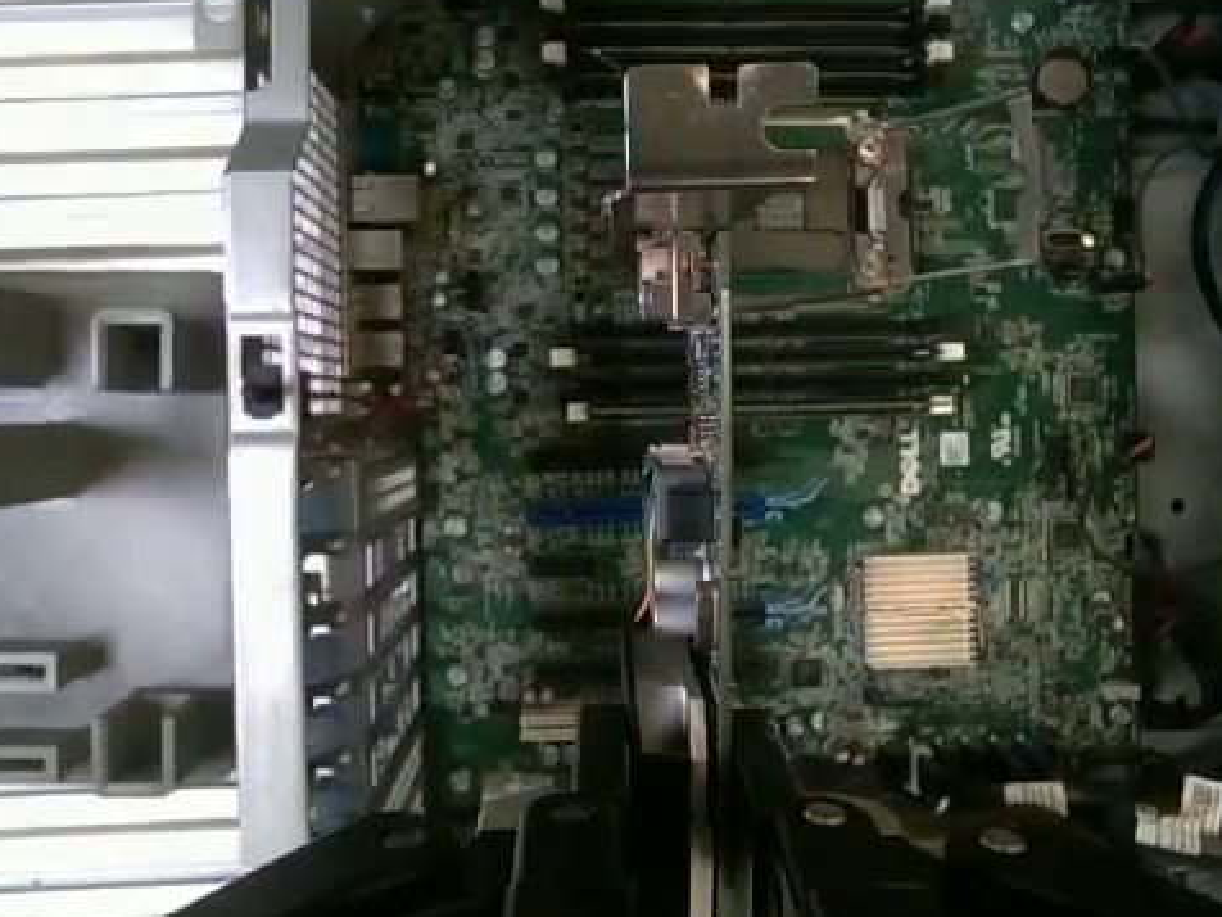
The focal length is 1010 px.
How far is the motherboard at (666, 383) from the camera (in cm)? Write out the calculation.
Real size ≈ 28.8 cm
Endpoints: (400, 408), (1132, 341)
Size in pixels = √((1132 − 400)² + (408 − 341)²) = 735 px
Distance = focal length × real size / size in pixels = 1010 × 28.8 / 735 = 39.6 cm
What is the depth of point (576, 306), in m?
0.392
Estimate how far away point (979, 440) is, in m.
0.396
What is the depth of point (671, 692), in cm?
14.0
